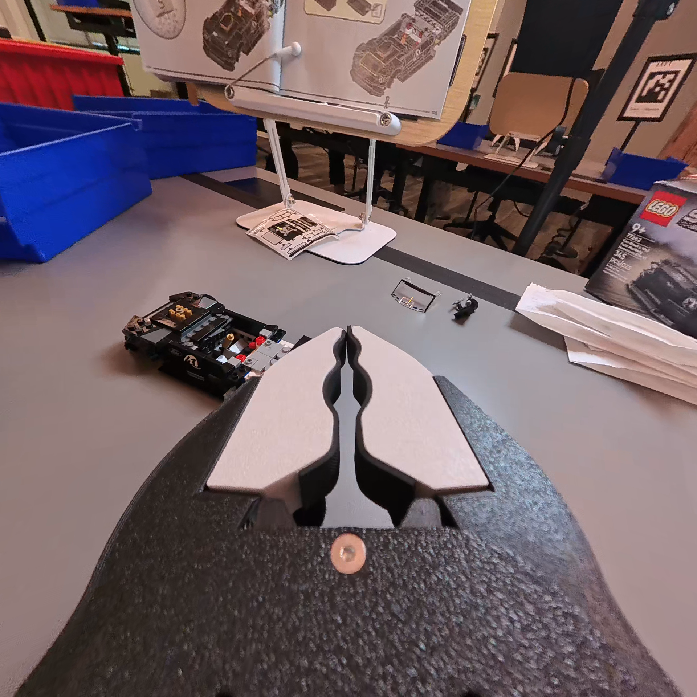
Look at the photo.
what is the distance from camera to the red bin at column 56, row 71 minus the distance to the white stand at column 312, row 112
A rough figure will do.
~26 centimetres
Pick the nearer of the spot at pixel column 622, row 89 and the car at column 196, row 339.
the car at column 196, row 339
What's nearer the camera in this picture, the spot at pixel column 402, row 33 or the spot at pixel column 624, row 254?
the spot at pixel column 402, row 33
